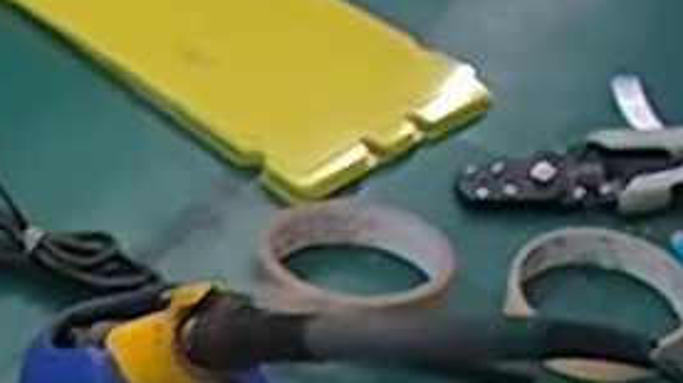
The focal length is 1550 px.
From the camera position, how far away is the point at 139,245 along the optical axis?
2.326 feet

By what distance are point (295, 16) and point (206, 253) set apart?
19.2cm

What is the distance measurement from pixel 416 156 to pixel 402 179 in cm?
1.8

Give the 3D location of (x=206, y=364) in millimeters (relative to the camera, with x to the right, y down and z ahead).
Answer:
(-46, 59, 529)

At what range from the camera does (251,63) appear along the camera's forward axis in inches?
33.83

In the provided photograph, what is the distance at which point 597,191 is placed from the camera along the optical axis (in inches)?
28.73

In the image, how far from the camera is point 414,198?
0.725 metres

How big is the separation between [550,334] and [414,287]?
24.7cm

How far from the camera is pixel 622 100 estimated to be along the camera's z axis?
785mm

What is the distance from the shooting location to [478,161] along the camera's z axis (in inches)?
29.51

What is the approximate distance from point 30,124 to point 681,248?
32.1 cm

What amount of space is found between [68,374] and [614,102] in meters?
0.349

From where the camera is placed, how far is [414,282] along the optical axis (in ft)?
2.264

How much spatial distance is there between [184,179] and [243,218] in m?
0.036

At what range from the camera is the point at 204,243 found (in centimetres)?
69.2

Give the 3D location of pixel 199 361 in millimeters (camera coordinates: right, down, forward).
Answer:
(-49, 58, 529)

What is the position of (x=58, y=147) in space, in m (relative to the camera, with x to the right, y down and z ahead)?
(-0.138, -0.022, 0.752)

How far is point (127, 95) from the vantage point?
77.4 cm
